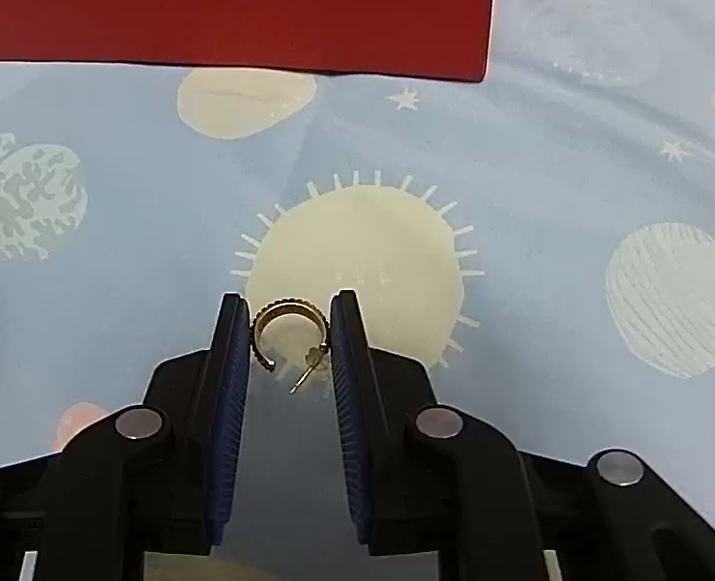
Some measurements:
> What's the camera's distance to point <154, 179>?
Approximately 186 millimeters.
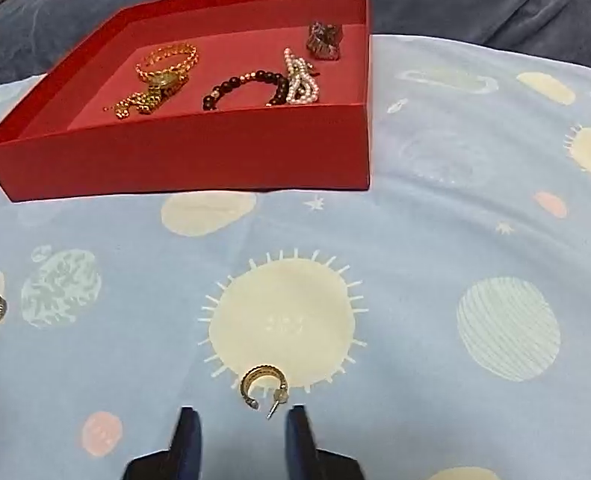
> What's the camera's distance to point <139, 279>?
Approximately 211 millimeters.
